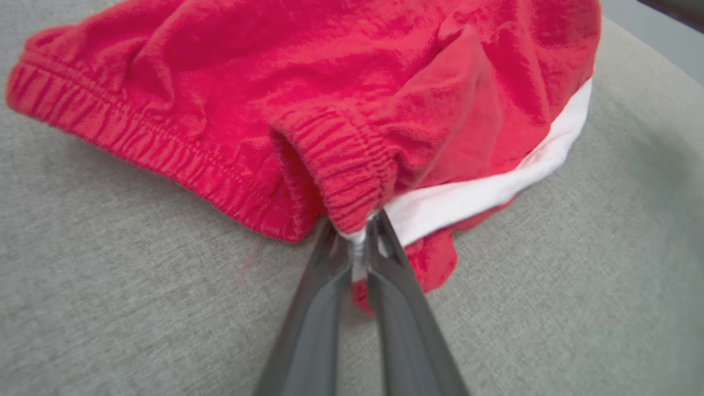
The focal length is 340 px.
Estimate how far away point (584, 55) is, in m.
0.200
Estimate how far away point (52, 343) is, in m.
0.088
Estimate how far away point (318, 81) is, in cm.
15.2
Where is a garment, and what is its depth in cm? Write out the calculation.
Position in the image: (327, 77)
Edge pixels: (19, 111), (584, 116)
Size in pixels = sqrt((584 - 19)**2 + (116 - 111)**2) = 565 px
Physical size ~ 27.4 cm
Depth = focal length * physical size / size in pixels = 340 * 27.4 / 565 = 16.5 cm
